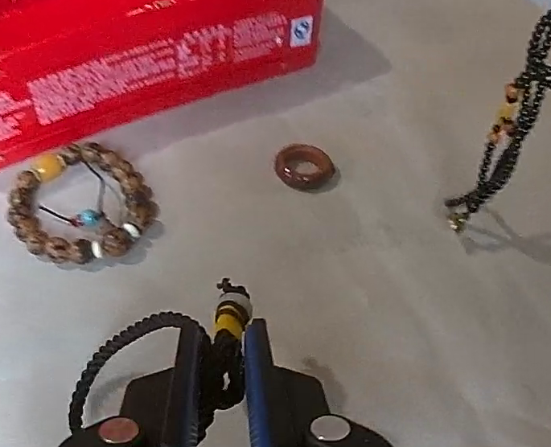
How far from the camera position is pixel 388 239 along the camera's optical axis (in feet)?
0.756

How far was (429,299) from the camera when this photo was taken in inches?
8.35

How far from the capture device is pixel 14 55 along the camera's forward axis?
19.9cm

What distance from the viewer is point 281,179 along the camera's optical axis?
0.244 metres

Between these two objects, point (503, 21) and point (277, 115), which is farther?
point (503, 21)

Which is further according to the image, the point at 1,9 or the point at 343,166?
the point at 1,9

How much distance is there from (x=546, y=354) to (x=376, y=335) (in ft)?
0.281

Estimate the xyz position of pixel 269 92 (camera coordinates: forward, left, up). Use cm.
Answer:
(29.4, 0.3, 8.0)

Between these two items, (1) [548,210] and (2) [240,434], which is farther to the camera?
(1) [548,210]

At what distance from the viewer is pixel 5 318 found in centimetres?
18.5

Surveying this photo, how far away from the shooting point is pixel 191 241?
0.220 metres

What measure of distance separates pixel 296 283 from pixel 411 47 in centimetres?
22.7

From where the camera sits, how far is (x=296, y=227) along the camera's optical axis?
230mm

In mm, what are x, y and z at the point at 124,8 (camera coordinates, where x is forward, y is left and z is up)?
(354, 118, 172)

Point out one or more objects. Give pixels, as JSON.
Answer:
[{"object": "wooden bead bracelet", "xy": [80, 215]}, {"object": "black beaded necklace", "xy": [527, 110]}, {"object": "black braided cord bracelet", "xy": [125, 351]}, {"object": "brown ring", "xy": [305, 168]}]

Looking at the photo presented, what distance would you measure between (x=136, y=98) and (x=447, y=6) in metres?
0.308

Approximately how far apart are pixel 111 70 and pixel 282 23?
0.106 meters

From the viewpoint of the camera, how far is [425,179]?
0.849ft
